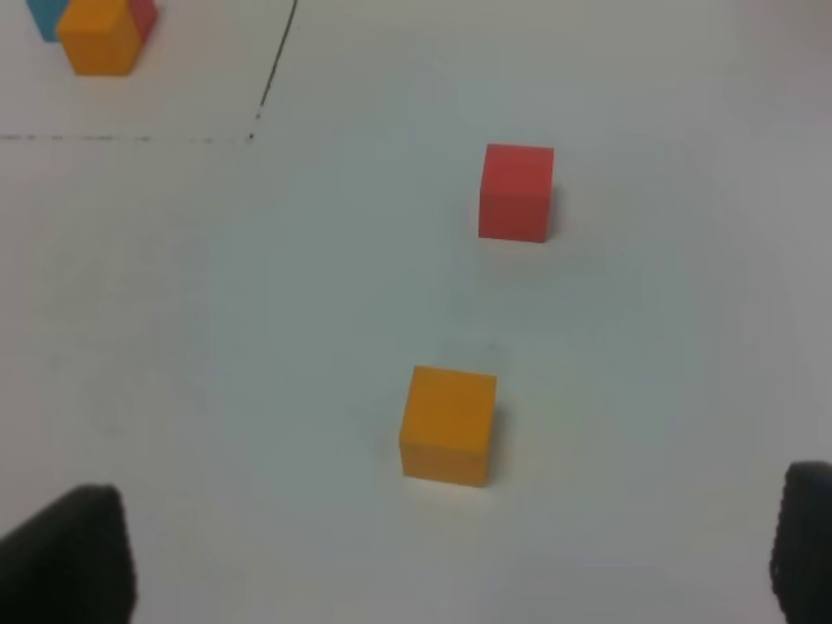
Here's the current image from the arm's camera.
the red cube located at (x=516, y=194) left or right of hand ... Right.
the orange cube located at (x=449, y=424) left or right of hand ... Right.
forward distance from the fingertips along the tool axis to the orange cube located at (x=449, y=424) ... 21.0 centimetres.
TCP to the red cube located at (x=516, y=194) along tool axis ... 33.6 centimetres.
